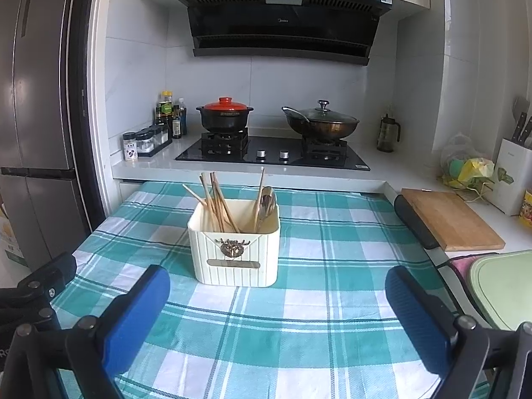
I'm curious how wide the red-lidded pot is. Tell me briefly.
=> Roughly 21.5 cm.
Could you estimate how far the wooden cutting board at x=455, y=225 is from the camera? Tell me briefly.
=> Somewhere near 55.4 cm.
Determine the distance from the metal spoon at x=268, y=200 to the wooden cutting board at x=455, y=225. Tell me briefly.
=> 48.2 cm
